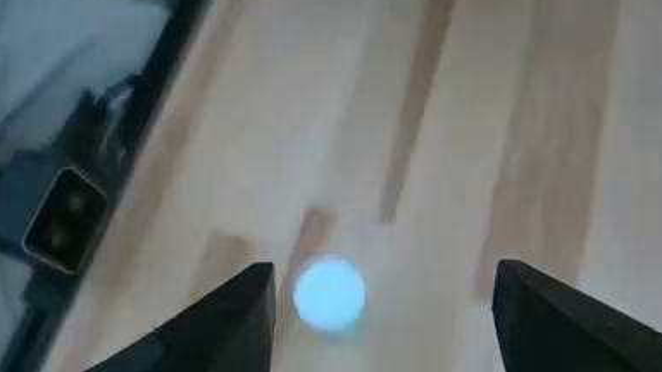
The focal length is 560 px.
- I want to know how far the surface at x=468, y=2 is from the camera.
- 31.0 centimetres
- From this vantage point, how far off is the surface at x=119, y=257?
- 27.2 centimetres
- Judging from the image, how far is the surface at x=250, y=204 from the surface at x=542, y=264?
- 14.2 centimetres
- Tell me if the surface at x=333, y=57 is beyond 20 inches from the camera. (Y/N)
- N
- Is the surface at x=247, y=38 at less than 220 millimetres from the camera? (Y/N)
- N
